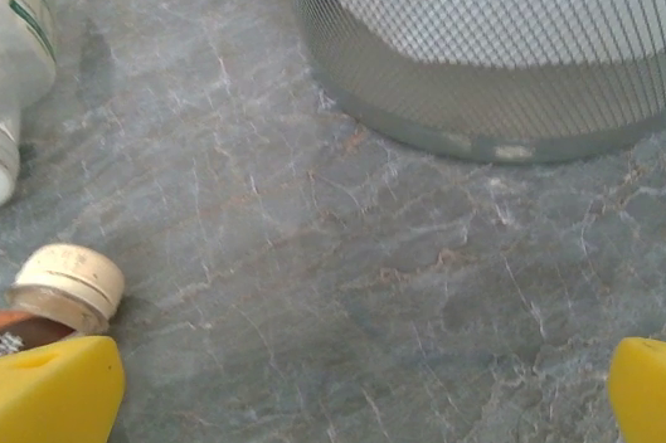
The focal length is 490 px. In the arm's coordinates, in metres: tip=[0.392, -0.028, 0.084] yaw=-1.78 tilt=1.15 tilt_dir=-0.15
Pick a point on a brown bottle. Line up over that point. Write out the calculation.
Brown bottle: at (66, 292)
Where the gripper would land: (393, 441)
Error right in the image ≈ -0.102 m
Error up in the image ≈ 0.039 m
Image right, in the arm's axes = (cos(yaw), sin(yaw)) = (cos(-1.78), sin(-1.78)) = (-0.208, -0.978)
Image up, in the arm's axes = (-sin(yaw), cos(yaw)) = (0.978, -0.208)
Move = error right · image right + error up · image up = -0.102 · (-0.208, -0.978) + 0.039 · (0.978, -0.208) = (0.059, 0.092) m
Goal = tip + move = (0.392, -0.028) + (0.059, 0.092) = (0.451, 0.064) m
Length of the move = √(0.059² + 0.092²) = 0.109 m
Lined up before moving (within 0.02 m)? 0.109 ≥ 0.02, so no
